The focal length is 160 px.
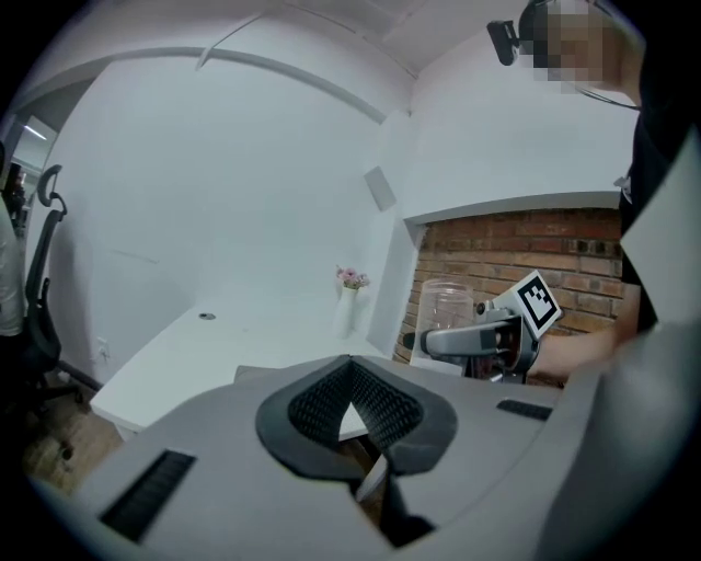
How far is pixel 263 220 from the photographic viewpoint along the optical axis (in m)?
0.657

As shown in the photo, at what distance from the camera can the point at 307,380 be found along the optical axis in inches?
2.97

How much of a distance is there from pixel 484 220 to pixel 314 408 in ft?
2.725

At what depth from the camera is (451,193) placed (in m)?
0.580

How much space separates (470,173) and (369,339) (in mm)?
874

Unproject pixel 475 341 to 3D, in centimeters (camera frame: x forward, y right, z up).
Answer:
(12.5, 11.4, -5.7)

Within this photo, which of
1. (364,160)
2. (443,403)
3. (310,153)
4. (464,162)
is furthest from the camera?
(364,160)

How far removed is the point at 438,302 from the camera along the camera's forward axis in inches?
6.84

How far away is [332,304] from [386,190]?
65.9 cm

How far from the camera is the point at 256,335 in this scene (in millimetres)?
538

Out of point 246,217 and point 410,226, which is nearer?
point 246,217

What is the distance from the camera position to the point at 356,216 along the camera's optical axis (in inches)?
33.57

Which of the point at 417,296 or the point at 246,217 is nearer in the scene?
the point at 246,217

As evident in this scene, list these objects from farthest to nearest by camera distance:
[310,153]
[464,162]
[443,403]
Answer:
[310,153], [464,162], [443,403]

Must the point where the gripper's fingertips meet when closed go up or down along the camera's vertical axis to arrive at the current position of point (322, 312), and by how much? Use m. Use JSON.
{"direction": "down", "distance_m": 0.119}

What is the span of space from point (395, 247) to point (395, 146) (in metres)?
0.572

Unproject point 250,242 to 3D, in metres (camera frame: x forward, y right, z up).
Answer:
(0.645, -0.437, 0.159)

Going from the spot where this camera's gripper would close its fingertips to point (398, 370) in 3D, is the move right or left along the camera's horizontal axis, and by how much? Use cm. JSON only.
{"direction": "right", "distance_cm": 1.9}

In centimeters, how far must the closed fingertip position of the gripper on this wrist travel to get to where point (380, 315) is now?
73.5

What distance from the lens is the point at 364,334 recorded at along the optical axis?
0.821 meters

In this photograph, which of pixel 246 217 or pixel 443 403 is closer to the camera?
pixel 443 403

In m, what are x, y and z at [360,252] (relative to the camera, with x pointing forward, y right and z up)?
(0.886, 0.054, 0.145)

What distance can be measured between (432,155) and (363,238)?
1.923ft

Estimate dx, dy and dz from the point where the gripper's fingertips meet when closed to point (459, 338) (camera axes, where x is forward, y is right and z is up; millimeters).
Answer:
(18, 89, 1)

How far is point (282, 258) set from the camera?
717 millimetres

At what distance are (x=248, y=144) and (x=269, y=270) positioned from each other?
0.603m

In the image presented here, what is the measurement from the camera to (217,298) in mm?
608
